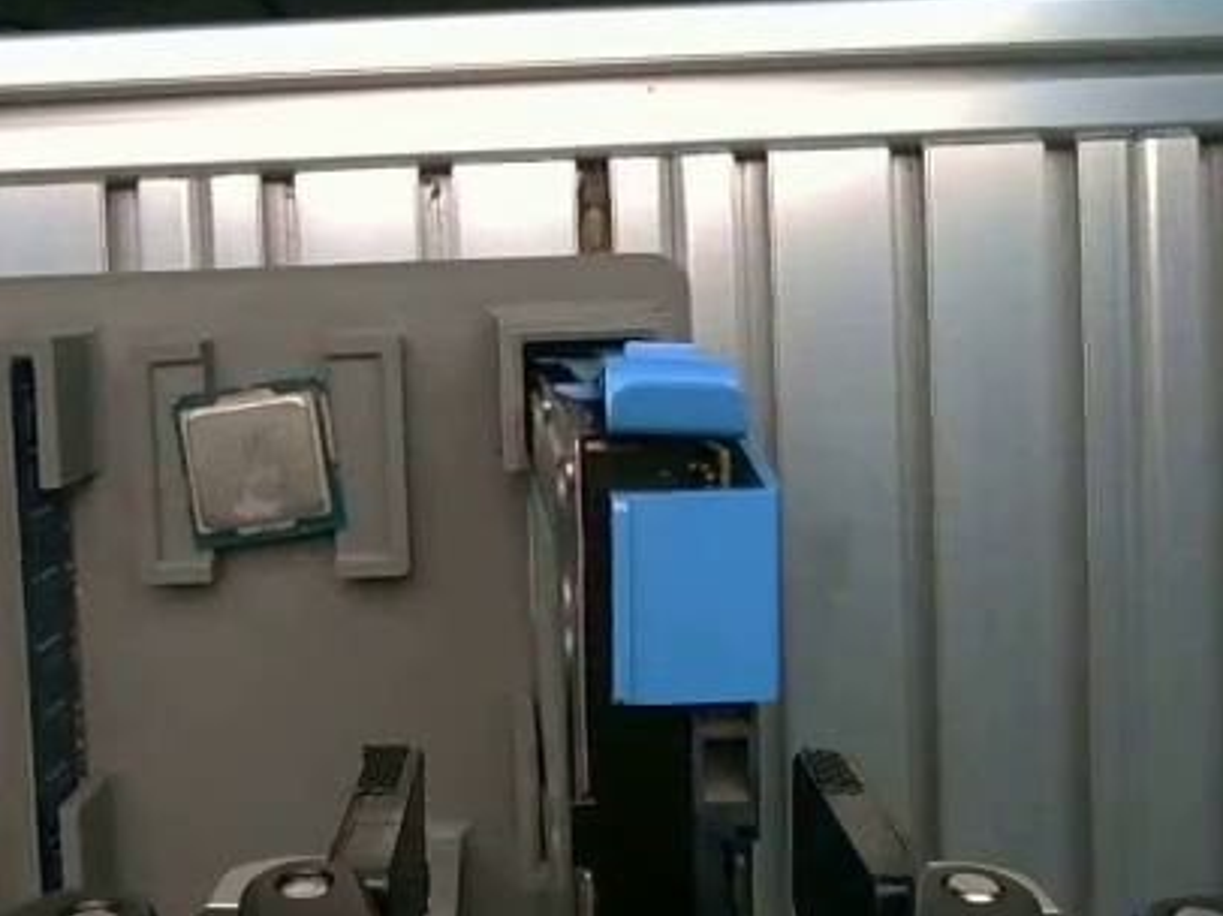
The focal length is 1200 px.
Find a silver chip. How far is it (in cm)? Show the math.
Pixel: (257, 441)
Opposite edges: (189, 469), (326, 452)
Apparent span = sqrt((326 - 189)**2 + (469 - 452)**2) = 138 px
Real span ~ 3.3 cm
Depth = focal length * real span / apparent span = 1200 * 3.3 / 138 = 28.7 cm
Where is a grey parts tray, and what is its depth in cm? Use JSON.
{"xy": [236, 673], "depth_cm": 29.7}
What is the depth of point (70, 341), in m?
0.281
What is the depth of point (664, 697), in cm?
14.5
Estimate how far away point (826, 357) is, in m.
0.305
